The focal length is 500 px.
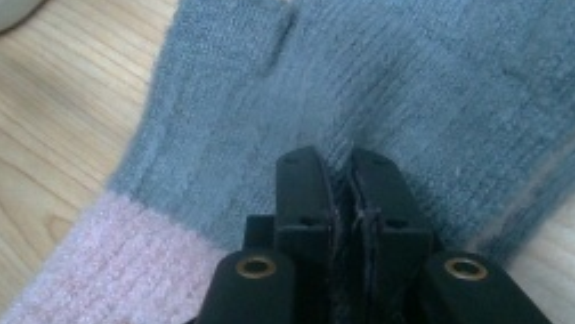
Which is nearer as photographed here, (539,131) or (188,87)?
(539,131)

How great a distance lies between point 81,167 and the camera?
171 mm

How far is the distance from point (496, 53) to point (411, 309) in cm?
5.4

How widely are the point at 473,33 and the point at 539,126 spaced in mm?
22

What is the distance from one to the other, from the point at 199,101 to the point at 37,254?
3.52 inches

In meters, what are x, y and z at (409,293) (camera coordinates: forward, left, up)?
(0.073, -0.018, -0.019)

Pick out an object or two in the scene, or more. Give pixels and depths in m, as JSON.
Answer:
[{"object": "top grey-and-pink knit glove", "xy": [439, 65], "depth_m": 0.101}]

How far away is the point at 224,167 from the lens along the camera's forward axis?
105 millimetres

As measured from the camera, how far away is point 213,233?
101 mm

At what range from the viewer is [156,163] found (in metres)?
0.11

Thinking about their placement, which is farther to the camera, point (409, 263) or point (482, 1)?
point (482, 1)

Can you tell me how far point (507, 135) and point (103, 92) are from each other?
14.2 centimetres

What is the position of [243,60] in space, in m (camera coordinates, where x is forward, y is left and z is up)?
(0.111, 0.010, 0.023)

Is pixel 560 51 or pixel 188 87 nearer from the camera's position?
pixel 560 51

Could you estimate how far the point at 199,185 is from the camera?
0.11 metres

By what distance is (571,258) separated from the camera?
5.44 inches

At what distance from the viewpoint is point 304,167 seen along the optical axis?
0.09 m

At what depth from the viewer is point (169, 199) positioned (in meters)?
0.11
